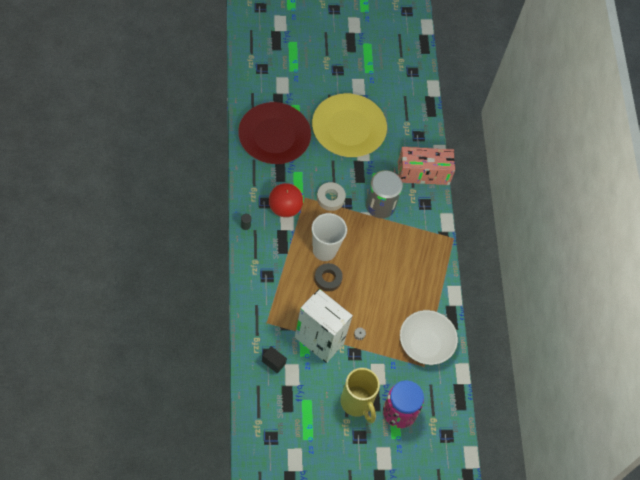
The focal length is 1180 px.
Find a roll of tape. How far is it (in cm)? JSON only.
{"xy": [324, 283], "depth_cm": 271.3}
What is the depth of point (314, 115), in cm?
292.4
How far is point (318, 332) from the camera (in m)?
2.548
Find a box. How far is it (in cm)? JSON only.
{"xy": [426, 165], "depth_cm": 282.3}
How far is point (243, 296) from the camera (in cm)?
270.0
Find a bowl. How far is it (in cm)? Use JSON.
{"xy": [428, 337], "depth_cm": 269.3}
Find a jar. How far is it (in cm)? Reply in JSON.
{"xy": [403, 404], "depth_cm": 250.5}
